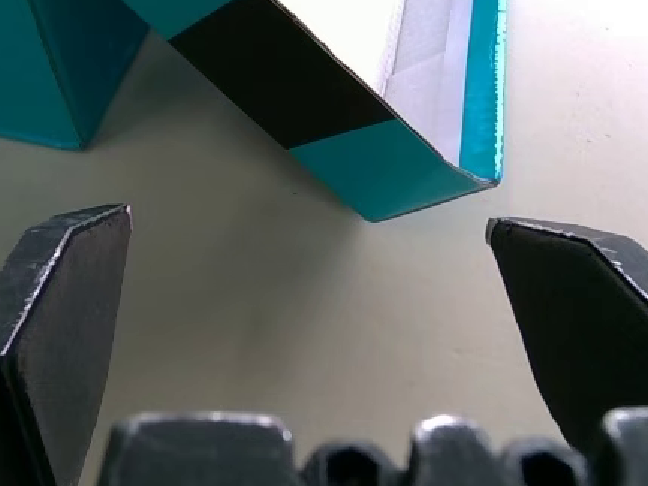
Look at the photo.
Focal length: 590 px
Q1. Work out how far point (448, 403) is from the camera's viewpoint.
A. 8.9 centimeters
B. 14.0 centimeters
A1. B. 14.0 centimeters

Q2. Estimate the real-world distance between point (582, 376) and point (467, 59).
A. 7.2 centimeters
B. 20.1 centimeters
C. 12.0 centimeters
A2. C. 12.0 centimeters

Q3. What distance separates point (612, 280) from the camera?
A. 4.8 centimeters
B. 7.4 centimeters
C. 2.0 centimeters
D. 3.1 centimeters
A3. B. 7.4 centimeters

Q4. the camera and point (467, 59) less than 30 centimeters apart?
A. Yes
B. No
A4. A. Yes

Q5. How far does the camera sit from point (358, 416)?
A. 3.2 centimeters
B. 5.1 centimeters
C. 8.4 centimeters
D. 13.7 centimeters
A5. D. 13.7 centimeters

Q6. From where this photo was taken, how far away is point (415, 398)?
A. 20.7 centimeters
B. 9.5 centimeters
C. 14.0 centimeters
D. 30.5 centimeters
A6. C. 14.0 centimeters

